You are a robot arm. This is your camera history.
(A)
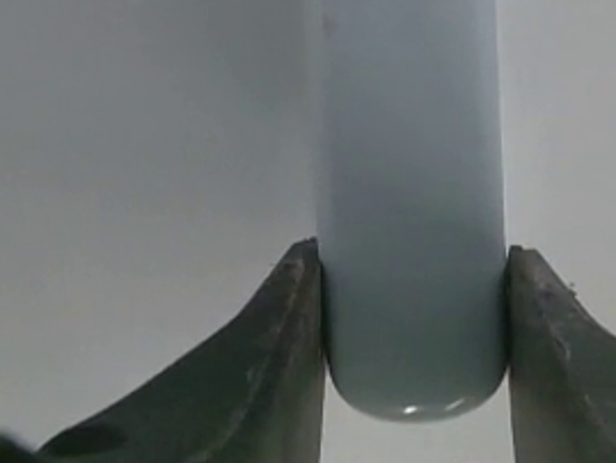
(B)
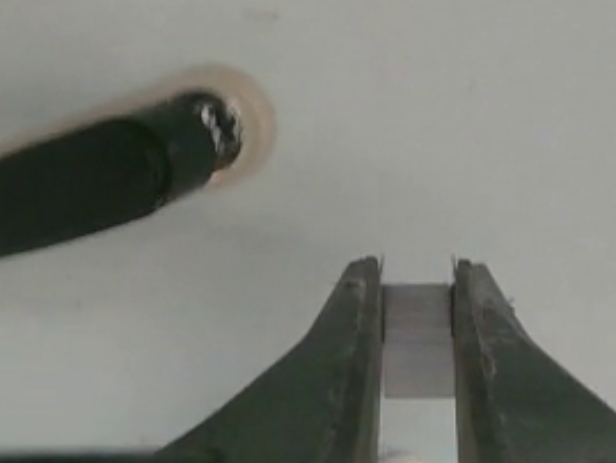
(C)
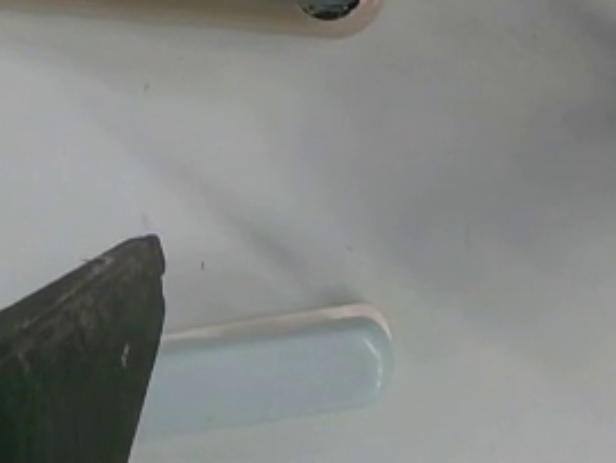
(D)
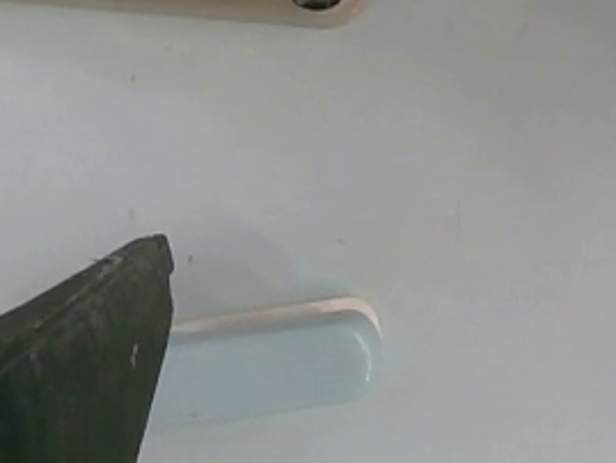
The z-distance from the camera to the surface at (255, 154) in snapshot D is 13.3 in.
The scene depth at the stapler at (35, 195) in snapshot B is 9.5 in.
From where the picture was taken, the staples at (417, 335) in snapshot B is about 5.3 in away.
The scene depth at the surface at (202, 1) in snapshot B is 10.6 in.
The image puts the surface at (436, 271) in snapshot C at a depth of 13.5 in.
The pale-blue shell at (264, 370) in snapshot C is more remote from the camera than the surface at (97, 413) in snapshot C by 7.2 in.
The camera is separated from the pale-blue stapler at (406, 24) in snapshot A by 4.6 in.
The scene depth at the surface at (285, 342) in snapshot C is 12.3 in.
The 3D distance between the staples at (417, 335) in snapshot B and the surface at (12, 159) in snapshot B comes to 5.7 in.
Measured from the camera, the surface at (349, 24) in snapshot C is 13.3 in away.
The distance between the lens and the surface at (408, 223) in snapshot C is 13.5 in.
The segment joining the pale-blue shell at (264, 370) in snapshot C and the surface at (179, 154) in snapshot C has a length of 3.5 in.
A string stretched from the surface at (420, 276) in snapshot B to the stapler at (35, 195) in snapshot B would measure 4.5 in.
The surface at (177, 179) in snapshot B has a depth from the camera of 9.2 in.
